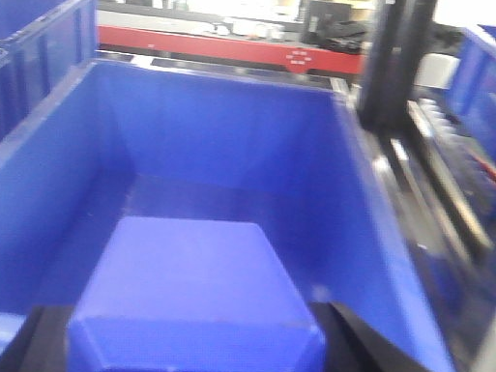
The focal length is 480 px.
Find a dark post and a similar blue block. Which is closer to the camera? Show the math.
Dark post: at (394, 58), depth: about 89.3 cm
Similar blue block: at (187, 281), depth: about 8.6 cm
Comparison: 8.6 < 89.3
Answer: similar blue block
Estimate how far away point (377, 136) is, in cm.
93.6
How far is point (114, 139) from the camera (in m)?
0.685
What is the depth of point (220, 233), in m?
0.107
